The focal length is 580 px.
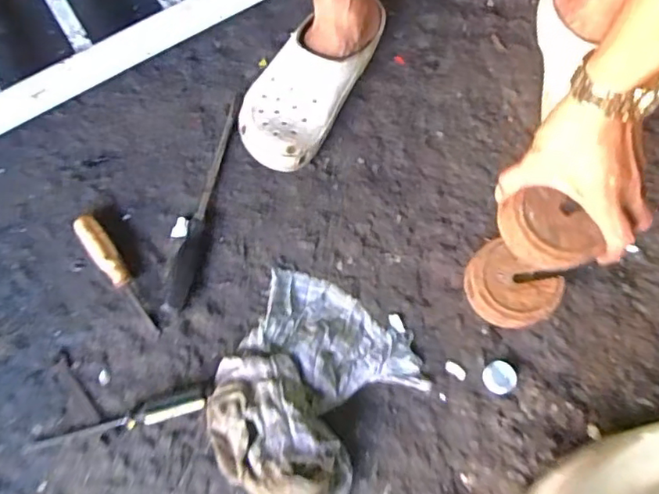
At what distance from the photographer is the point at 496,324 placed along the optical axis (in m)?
0.659

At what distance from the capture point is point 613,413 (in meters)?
0.660

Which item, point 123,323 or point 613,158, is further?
point 123,323

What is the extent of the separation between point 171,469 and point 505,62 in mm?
649

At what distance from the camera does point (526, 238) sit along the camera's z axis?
0.518 meters

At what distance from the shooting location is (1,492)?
60.4 centimetres

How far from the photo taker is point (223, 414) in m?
0.597

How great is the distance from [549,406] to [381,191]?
31.3cm

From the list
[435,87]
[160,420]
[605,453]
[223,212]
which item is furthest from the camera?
[435,87]

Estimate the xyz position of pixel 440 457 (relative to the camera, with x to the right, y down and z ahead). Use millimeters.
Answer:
(120, 229, 632)

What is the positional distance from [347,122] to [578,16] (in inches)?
11.62

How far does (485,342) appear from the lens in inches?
26.47

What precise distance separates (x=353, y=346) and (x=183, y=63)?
16.76 inches

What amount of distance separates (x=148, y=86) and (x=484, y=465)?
0.608m

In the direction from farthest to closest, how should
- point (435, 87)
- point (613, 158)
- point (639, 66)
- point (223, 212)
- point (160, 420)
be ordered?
point (435, 87) > point (223, 212) > point (160, 420) > point (613, 158) > point (639, 66)

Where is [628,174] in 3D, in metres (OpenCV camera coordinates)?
(0.234, -0.057, 0.464)

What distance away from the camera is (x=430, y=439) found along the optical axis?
0.635 meters

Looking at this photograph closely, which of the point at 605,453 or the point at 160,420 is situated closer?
the point at 605,453

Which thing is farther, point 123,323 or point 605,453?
point 123,323

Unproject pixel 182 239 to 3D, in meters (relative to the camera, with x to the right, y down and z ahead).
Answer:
(-0.175, -0.009, 0.678)

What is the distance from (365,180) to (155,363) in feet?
1.100

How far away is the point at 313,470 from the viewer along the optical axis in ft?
1.849

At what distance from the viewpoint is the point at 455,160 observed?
2.436ft
